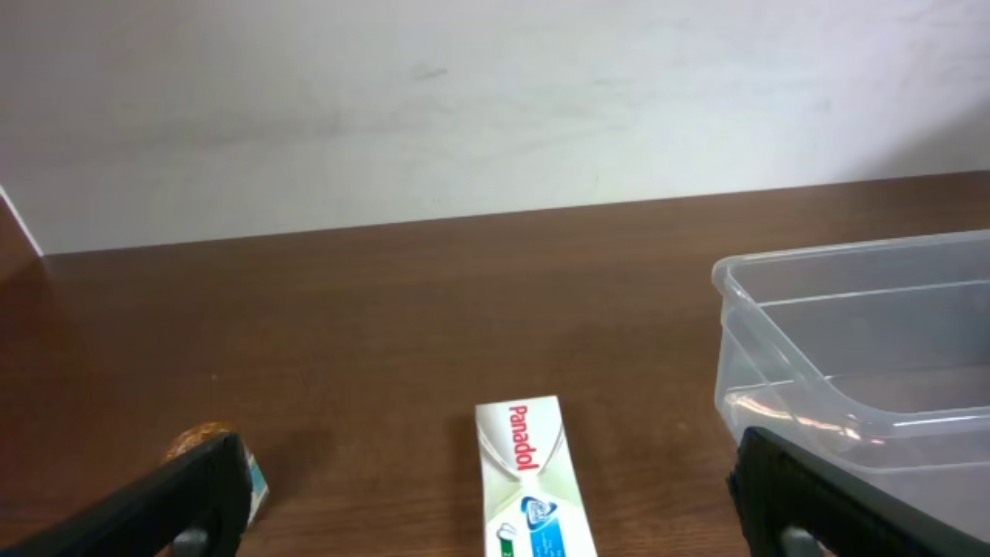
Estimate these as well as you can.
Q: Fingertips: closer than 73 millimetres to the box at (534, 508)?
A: nope
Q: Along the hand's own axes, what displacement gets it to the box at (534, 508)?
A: right 19 millimetres, down 131 millimetres, forward 96 millimetres
